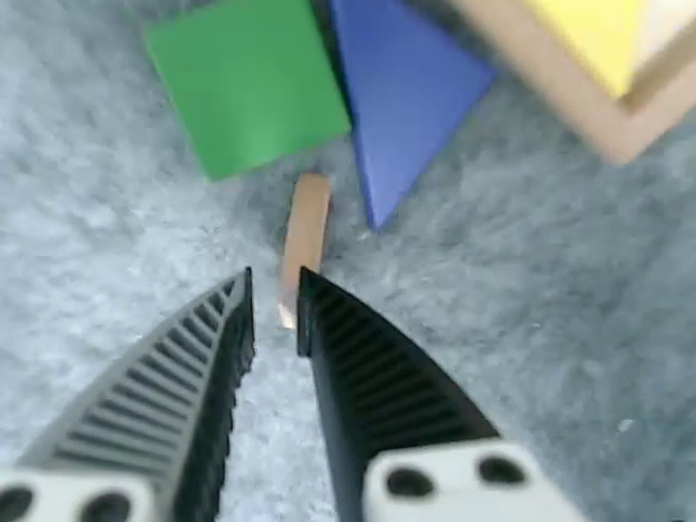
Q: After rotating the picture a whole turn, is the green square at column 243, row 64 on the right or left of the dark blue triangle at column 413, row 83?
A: left
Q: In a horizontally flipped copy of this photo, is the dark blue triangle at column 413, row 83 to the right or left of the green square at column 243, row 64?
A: left
